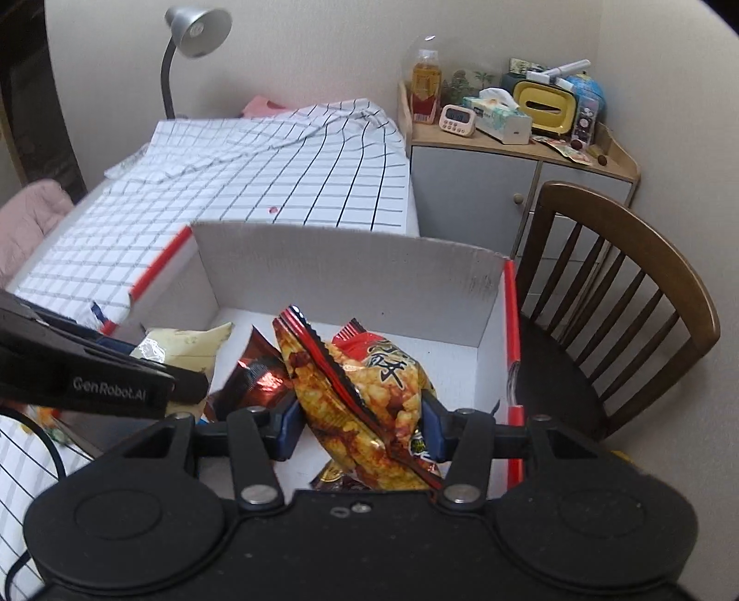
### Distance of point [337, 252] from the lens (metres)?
About 0.274 m.

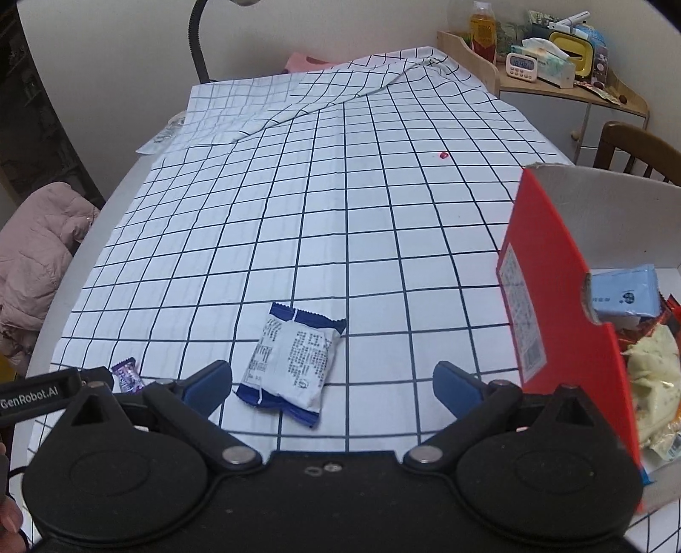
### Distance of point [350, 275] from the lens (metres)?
About 0.280 m.

